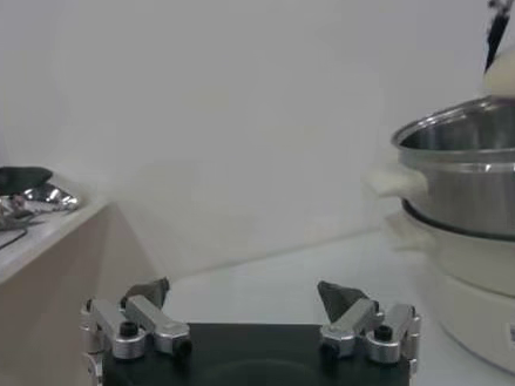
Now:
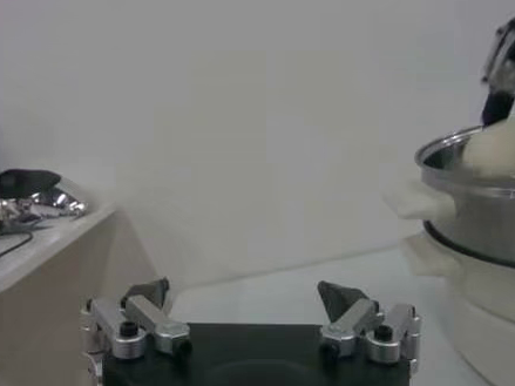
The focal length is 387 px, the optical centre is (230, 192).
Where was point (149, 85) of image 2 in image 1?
[136, 78]
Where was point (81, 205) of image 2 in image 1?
[74, 200]
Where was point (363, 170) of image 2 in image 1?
[348, 155]
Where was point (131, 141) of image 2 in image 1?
[121, 135]
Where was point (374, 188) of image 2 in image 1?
[360, 172]
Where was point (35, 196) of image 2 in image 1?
[28, 192]
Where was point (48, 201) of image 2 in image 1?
[41, 197]
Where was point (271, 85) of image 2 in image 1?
[255, 74]
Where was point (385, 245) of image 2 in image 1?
[372, 227]
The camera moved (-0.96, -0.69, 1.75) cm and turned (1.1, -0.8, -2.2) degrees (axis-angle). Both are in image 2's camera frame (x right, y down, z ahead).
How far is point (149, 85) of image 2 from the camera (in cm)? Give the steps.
Match in image 1: (136, 78)
Lens distortion: small
With the camera's turn undone = (136, 78) rotated by (-1.1, 0.8, 2.2) degrees = (146, 83)
Parallax in x = 146 - 149 = -3 px, too small to triangulate
Depth by eye ≈ 71.1 cm
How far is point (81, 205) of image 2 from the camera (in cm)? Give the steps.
Match in image 1: (74, 200)
Lens distortion: small
With the camera's turn undone = (74, 200) rotated by (-1.1, 0.8, 2.2) degrees = (80, 202)
Parallax in y = 202 - 205 = -3 px, too small to triangulate
Depth by eye ≈ 70.8 cm
